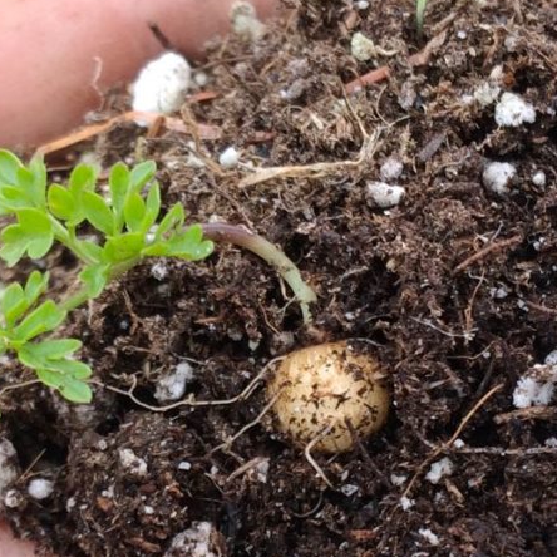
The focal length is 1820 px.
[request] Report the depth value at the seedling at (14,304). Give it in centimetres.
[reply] Estimated at 14.8 cm.
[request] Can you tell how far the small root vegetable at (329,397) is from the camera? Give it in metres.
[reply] Maybe 0.151 m.
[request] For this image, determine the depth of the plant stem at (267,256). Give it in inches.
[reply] It's about 6.0 in away.
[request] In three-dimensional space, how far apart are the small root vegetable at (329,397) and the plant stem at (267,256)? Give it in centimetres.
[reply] That's roughly 1.3 cm.
